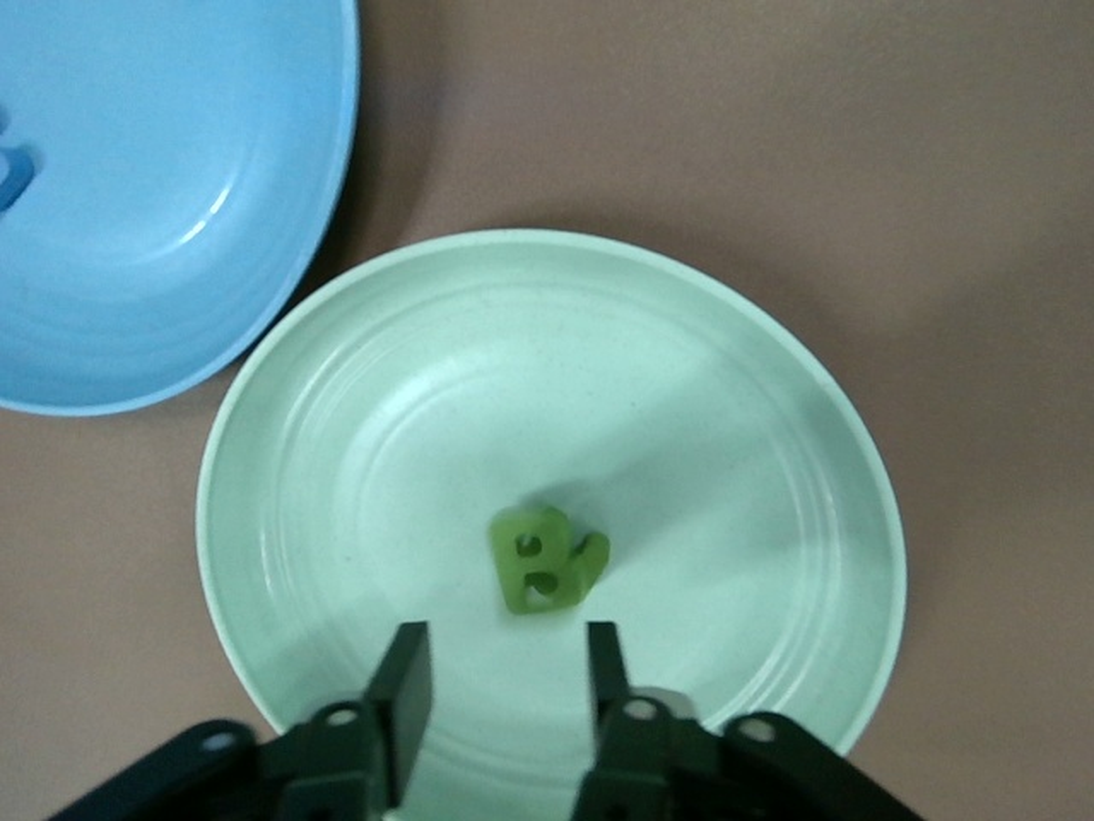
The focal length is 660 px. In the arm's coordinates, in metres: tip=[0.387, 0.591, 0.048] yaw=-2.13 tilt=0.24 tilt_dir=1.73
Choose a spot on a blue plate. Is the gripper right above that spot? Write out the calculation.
Blue plate: pixel (176, 135)
Going straight down, the gripper lands at: (527, 600)
Gap right in the picture ~ -0.102 m
Gap up in the picture ~ 0.129 m
Picture right, in the arm's axes = (cos(yaw), sin(yaw)) = (cos(-2.13), sin(-2.13)) = (-0.531, -0.848)
Picture up, in the arm's axes = (-sin(yaw), cos(yaw)) = (0.848, -0.531)
Move = gap right * picture right + gap up * picture up = -0.102 * (-0.531, -0.848) + 0.129 * (0.848, -0.531) = (0.164, 0.018) m
Goal = tip + move = (0.387, 0.591) + (0.164, 0.018) = (0.551, 0.609) m
Length of the move = sqrt(0.164**2 + 0.018**2) = 0.165 m
Lined up (within 0.02 m)? 0.165 >= 0.02, so no
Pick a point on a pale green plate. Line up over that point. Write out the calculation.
Pale green plate: pixel (476, 375)
Going straight down, the gripper lands at: (527, 600)
Gap right in the picture ~ -0.018 m
Gap up in the picture ~ 0.061 m
Picture right, in the arm's axes = (cos(yaw), sin(yaw)) = (cos(-2.13), sin(-2.13)) = (-0.531, -0.848)
Picture up, in the arm's axes = (-sin(yaw), cos(yaw)) = (0.848, -0.531)
Move = gap right * picture right + gap up * picture up = -0.018 * (-0.531, -0.848) + 0.061 * (0.848, -0.531) = (0.061, -0.017) m
Goal = tip + move = (0.387, 0.591) + (0.061, -0.017) = (0.448, 0.574) m
Length of the move = sqrt(0.061**2 + (-0.017)**2) = 0.063 m
Already lined up (within 0.02 m)? 0.063 >= 0.02, so no
